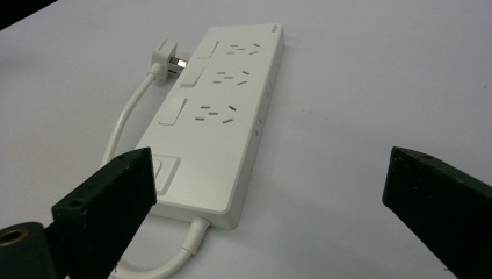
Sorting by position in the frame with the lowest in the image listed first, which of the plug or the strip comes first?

the strip

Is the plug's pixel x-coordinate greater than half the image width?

no

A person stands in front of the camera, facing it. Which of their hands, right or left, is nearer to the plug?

right

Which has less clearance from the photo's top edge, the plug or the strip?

the plug

